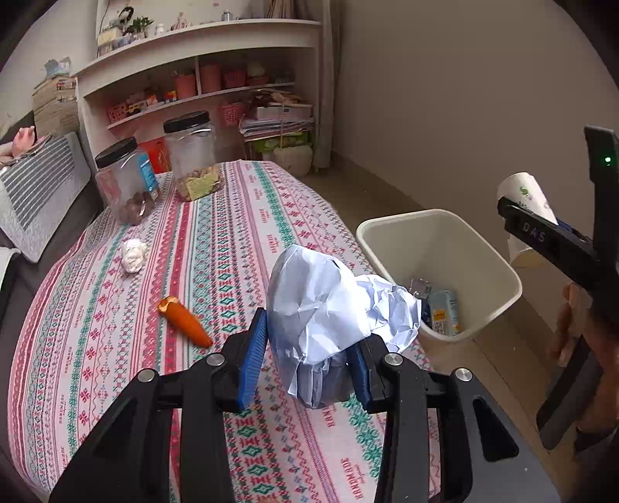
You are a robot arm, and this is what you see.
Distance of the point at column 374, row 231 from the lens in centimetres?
35.9 centimetres
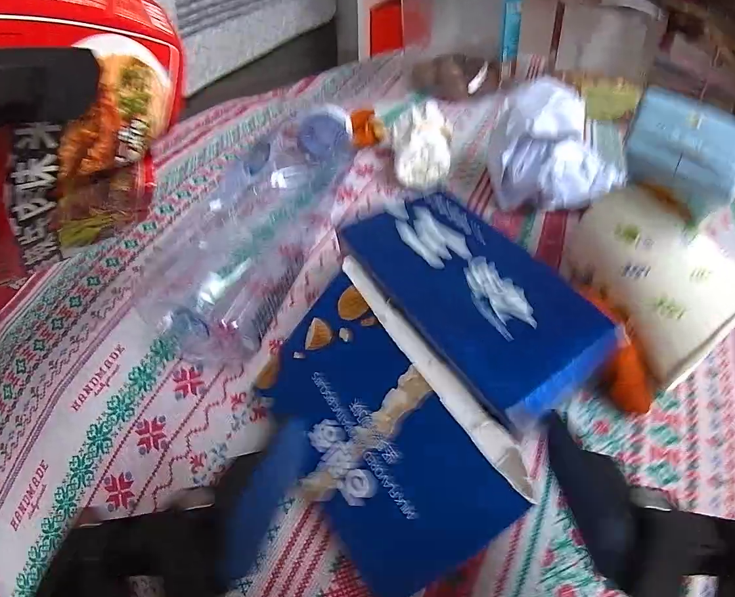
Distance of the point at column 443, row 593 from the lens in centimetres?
10.0 centimetres
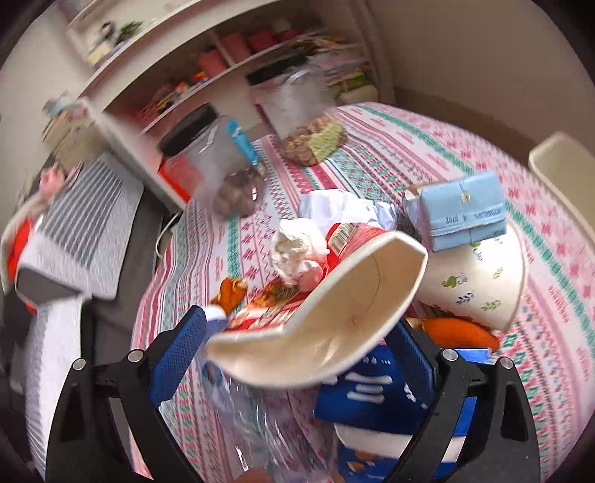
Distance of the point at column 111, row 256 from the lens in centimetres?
56.2 centimetres
